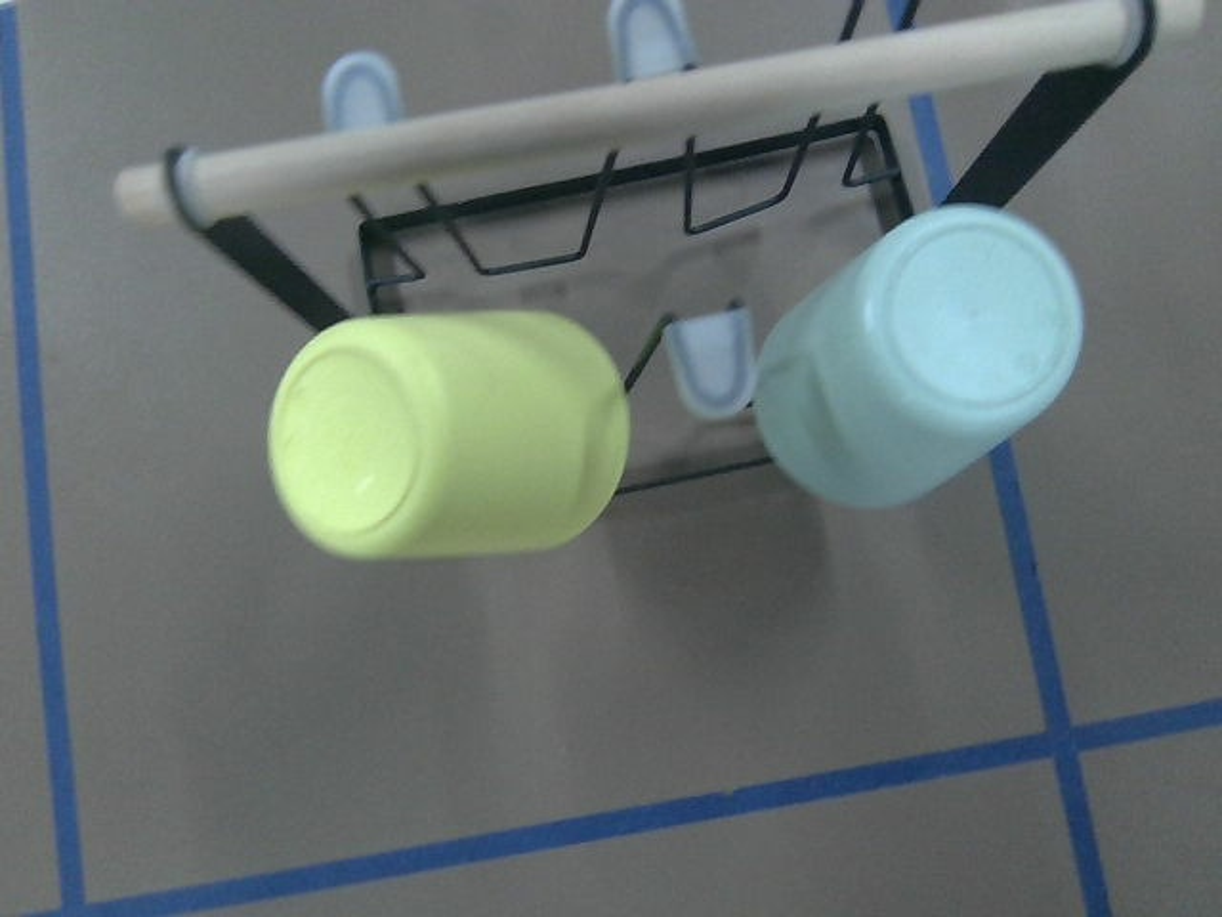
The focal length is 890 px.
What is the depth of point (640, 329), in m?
0.38
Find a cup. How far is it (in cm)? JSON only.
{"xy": [430, 434], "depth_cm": 20.9}
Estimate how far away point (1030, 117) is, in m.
0.25
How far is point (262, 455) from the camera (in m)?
0.38
